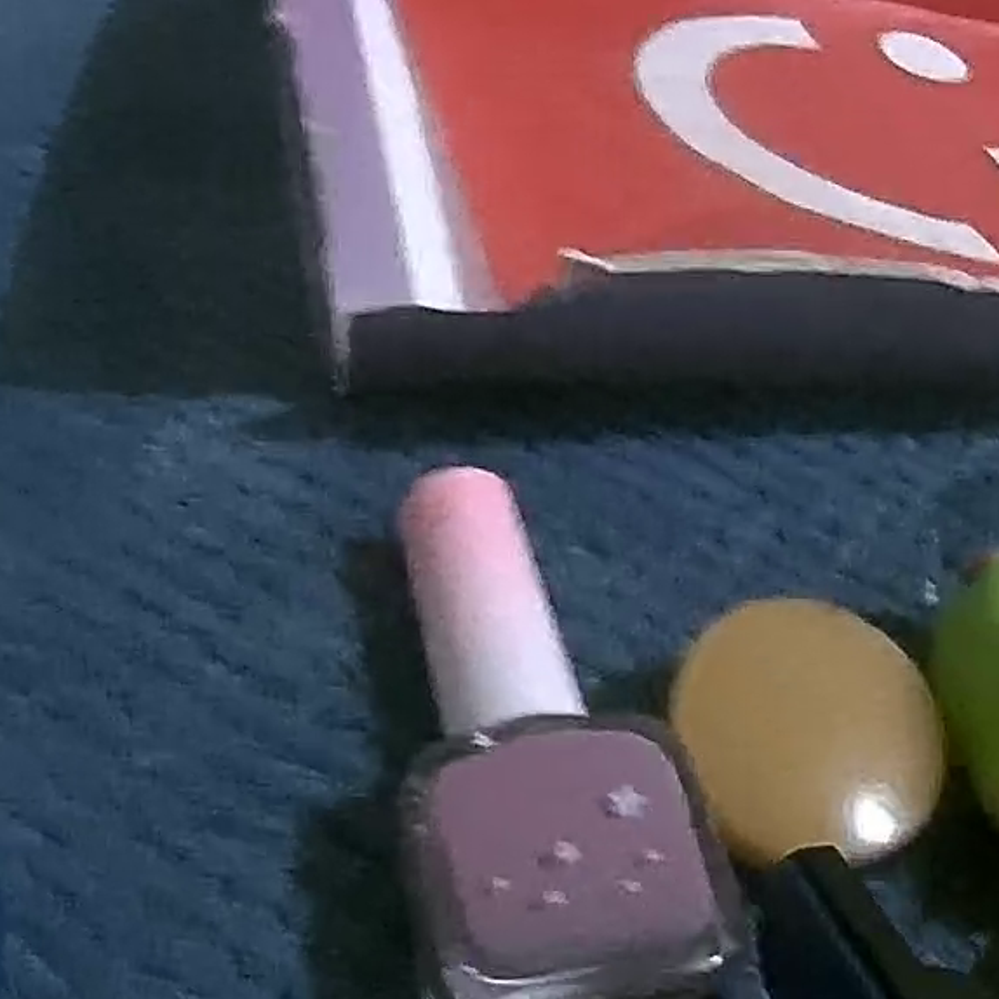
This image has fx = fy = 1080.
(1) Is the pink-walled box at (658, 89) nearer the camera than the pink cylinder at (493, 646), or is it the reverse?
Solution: pink cylinder
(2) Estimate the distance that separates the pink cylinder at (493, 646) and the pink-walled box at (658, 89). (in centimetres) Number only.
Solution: 20
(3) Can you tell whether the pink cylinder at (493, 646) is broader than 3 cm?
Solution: No.
